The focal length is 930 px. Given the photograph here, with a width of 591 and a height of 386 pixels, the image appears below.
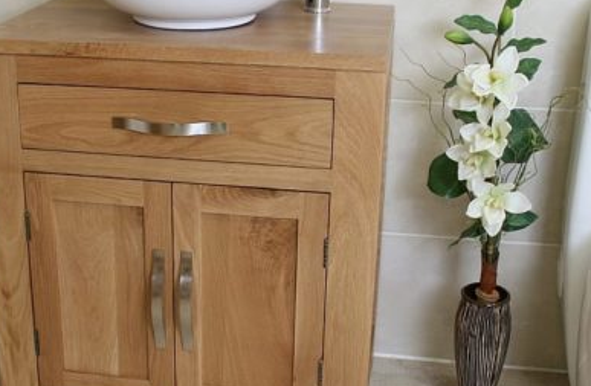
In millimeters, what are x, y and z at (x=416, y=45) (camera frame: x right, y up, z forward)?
(232, 286, 1796)

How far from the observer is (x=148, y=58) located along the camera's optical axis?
1407 mm

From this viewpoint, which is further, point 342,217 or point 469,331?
point 469,331

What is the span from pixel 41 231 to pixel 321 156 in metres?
0.50

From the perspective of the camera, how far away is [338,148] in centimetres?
142

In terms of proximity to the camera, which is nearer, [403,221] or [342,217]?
[342,217]

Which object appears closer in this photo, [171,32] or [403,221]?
[171,32]

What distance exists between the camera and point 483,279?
5.78ft

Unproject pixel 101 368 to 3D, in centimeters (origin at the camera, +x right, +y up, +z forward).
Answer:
(-34, -31, 164)

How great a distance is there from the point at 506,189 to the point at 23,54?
0.84 meters

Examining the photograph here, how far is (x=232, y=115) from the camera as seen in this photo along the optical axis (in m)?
1.42

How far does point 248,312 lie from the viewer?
1554 millimetres

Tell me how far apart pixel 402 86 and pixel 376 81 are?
1.54ft

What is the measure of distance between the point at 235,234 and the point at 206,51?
0.31 m

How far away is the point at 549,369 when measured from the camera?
2.00 m

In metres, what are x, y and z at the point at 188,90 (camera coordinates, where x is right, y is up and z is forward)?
(-0.16, 0.16, 1.42)

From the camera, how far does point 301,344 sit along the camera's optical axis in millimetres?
1558

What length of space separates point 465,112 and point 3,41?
778mm

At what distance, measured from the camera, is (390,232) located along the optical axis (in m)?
1.92

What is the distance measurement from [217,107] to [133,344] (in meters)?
0.47

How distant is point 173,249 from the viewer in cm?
153
